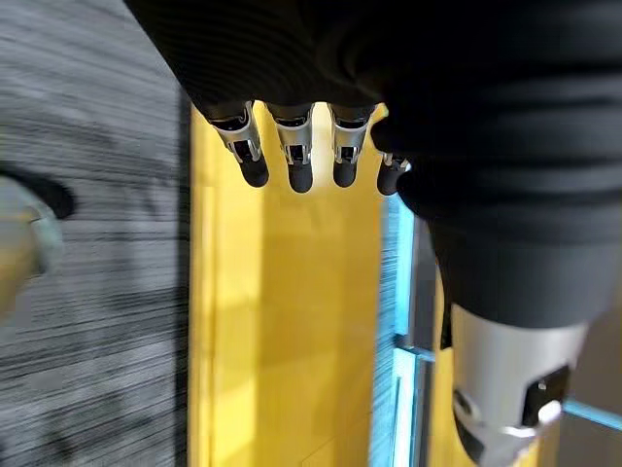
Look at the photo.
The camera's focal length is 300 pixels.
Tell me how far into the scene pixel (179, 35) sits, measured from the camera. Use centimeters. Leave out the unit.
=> 7.1
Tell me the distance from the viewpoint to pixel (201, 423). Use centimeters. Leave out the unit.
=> 43.8
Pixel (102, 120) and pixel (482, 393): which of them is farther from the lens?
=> pixel (102, 120)
